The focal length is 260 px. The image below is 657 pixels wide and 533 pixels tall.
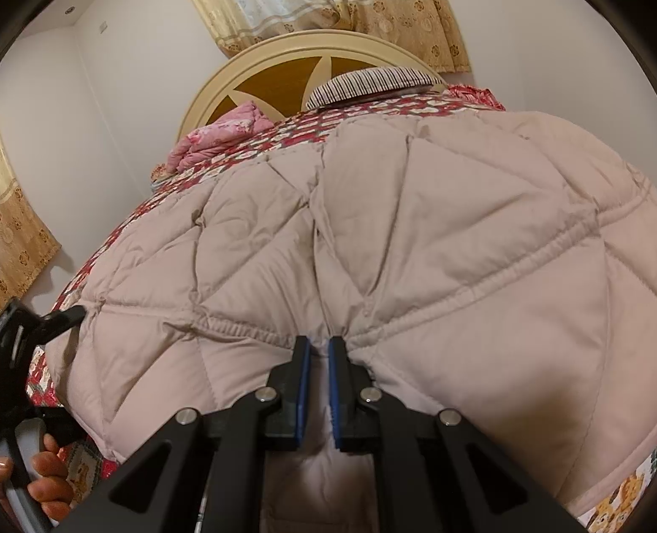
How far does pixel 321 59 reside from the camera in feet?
3.52

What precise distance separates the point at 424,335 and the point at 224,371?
3.68 inches

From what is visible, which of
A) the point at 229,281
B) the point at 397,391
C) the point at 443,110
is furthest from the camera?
the point at 443,110

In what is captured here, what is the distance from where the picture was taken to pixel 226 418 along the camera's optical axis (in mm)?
65

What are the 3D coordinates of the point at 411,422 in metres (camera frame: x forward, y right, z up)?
(0.062, 0.024, -0.044)

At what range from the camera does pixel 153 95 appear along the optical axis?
3.690 ft

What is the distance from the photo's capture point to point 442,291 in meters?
0.11

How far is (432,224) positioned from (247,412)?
4.67 inches

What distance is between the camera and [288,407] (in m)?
0.07

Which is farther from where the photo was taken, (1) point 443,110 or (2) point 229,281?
(1) point 443,110

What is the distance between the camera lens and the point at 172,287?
0.491 feet

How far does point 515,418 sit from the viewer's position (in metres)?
0.06

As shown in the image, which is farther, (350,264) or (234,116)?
(234,116)

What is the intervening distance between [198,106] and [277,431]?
1713mm

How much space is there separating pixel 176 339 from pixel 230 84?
61.60 inches

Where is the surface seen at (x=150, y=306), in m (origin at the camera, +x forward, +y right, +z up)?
(0.144, -0.119, -0.025)

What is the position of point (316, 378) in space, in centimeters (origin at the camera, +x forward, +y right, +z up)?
(10.3, -0.5, -4.7)

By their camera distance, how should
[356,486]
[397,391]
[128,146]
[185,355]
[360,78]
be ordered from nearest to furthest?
[356,486], [397,391], [185,355], [360,78], [128,146]

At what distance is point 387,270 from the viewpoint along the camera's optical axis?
0.13m

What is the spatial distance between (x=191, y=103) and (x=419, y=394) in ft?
5.74

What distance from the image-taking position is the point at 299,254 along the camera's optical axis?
15.2 cm

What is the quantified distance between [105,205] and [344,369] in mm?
1932

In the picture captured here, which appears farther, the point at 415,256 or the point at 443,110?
the point at 443,110
